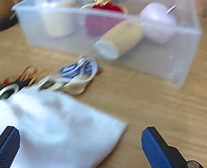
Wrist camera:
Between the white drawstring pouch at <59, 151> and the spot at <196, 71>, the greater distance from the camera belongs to the spot at <196, 71>.
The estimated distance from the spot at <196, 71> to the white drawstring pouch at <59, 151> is 212 mm.
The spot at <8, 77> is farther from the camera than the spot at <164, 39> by 47 mm.
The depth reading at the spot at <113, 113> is 182 mm.
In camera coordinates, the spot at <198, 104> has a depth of 188 mm.
